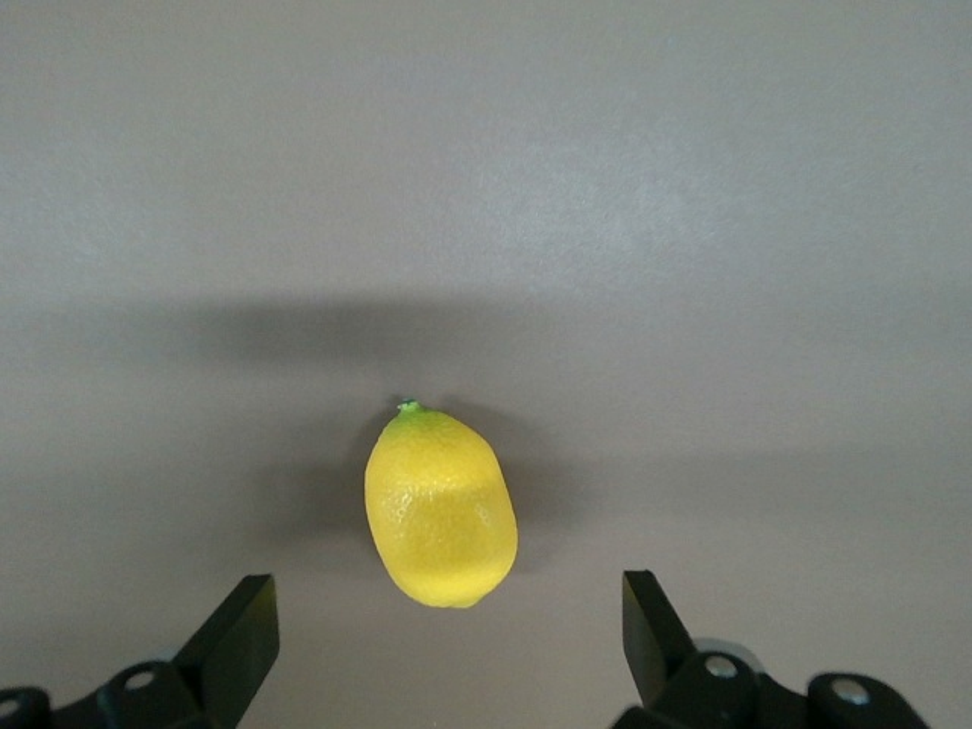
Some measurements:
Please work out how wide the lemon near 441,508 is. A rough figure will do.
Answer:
~6 cm
